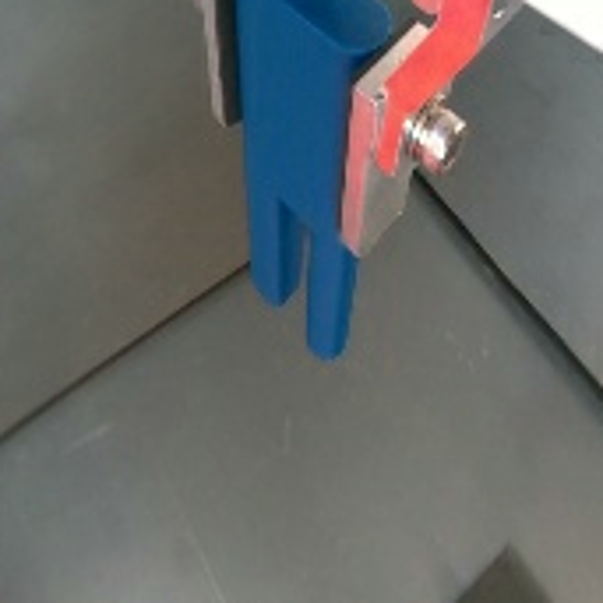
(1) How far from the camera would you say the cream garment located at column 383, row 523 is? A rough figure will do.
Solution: not in the image
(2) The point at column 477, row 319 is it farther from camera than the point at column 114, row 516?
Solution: yes
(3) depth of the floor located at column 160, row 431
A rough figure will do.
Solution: 34 centimetres
